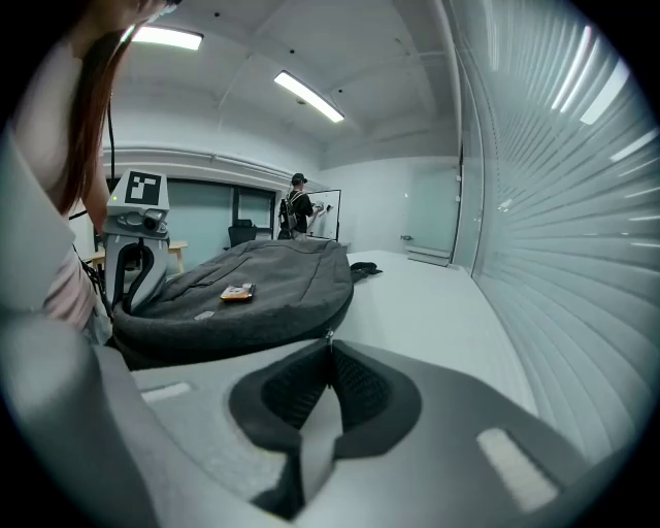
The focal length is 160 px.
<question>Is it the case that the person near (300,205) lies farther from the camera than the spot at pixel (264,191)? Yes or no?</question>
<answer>No</answer>
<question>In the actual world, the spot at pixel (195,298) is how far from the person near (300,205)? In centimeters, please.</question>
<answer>Roughly 252.7 centimeters</answer>
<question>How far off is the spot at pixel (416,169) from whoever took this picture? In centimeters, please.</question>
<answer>Roughly 241.3 centimeters</answer>
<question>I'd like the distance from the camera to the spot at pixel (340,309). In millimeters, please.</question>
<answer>Roughly 145 millimeters</answer>
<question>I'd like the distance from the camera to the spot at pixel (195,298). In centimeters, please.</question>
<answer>Roughly 17.8 centimeters</answer>
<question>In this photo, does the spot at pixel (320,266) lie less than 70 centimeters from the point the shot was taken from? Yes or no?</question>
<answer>Yes</answer>
